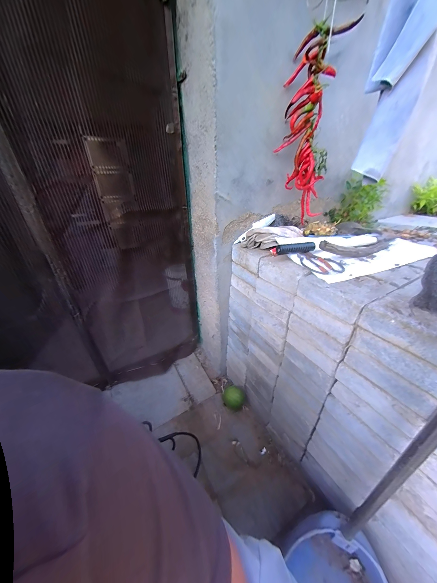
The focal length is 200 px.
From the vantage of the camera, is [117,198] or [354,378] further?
[117,198]

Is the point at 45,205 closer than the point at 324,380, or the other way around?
the point at 324,380

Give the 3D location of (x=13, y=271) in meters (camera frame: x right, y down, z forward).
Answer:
(-0.621, -0.060, 0.605)

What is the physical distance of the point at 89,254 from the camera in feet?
2.195

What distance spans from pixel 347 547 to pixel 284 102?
1135mm

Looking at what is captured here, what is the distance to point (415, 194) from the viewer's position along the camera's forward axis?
120.8 cm

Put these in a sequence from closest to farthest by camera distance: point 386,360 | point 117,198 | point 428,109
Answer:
point 386,360
point 428,109
point 117,198

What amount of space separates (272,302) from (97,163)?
2598mm

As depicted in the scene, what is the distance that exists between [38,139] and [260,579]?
99.6 cm

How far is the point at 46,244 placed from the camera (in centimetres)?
60.2

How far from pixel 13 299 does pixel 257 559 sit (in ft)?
2.764

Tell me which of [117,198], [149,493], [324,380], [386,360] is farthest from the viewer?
[117,198]

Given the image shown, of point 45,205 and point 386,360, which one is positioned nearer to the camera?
point 386,360

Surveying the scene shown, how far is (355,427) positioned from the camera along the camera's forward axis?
0.443 metres

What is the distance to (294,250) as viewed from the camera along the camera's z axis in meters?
0.562

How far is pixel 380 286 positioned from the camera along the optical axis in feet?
1.478

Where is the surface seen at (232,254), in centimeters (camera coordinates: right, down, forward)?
(5.2, -13.7, 74.0)

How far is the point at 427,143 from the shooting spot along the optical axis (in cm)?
112.2

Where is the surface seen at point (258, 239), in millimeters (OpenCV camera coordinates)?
(130, -169, 654)

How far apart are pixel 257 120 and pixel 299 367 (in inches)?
28.56

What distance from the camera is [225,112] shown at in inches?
20.89

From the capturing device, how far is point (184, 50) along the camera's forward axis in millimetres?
557

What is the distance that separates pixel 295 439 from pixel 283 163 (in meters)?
0.920
